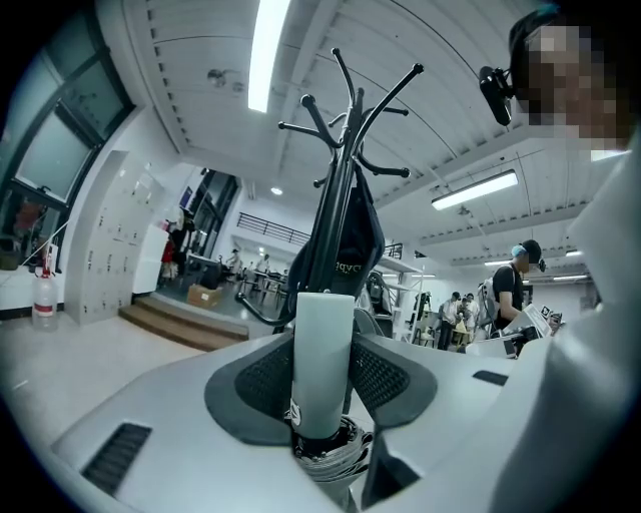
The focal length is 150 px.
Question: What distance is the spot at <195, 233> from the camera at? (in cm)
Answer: ~402.3 cm

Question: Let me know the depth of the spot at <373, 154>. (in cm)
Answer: ~174.1 cm

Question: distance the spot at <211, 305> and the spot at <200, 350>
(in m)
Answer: ~1.113 m

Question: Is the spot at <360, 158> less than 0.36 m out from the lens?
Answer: yes

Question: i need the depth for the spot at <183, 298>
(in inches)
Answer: ~81.6 in

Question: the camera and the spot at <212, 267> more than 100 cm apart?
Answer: yes

